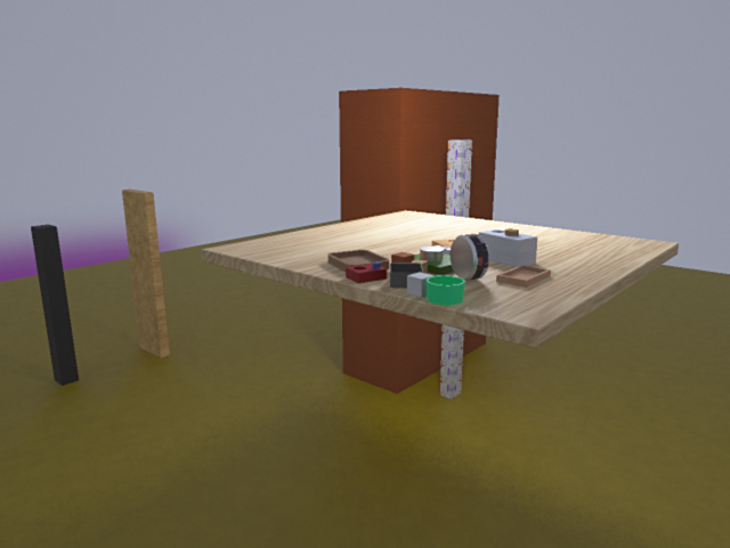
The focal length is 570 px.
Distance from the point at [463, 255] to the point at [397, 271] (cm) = 13
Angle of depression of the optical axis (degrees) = 15
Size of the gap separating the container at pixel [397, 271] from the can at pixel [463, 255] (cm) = 6
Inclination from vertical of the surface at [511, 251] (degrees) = 1
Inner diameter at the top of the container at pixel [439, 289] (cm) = 6
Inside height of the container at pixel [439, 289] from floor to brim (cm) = 3
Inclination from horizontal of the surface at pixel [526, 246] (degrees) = 89
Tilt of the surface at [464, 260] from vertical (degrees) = 0
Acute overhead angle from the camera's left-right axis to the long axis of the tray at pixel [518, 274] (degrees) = 49
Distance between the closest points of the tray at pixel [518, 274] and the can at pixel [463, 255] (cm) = 2
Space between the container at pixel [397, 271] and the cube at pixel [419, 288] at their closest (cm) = 1
